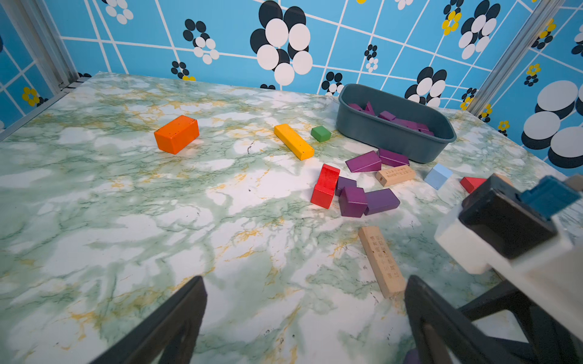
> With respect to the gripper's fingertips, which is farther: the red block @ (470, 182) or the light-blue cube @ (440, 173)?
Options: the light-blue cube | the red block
the red block
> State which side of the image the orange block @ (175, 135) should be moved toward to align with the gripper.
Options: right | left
right
